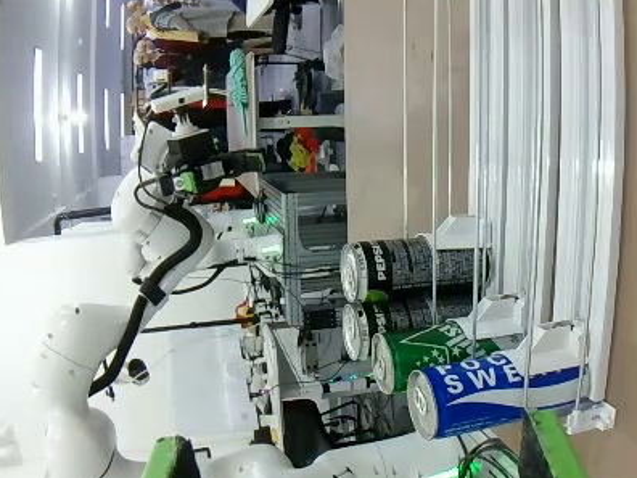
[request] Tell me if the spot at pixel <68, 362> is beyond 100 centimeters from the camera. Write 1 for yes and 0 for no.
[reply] 0
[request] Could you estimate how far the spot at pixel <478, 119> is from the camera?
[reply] Roughly 54.5 centimeters.
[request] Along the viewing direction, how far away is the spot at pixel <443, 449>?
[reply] Roughly 95.0 centimeters.
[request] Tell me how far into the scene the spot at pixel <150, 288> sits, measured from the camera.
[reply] Roughly 79.3 centimeters.
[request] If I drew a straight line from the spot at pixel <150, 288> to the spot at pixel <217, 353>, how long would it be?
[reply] Roughly 232.7 centimeters.
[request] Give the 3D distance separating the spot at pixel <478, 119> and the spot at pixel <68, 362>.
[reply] Roughly 56.5 centimeters.
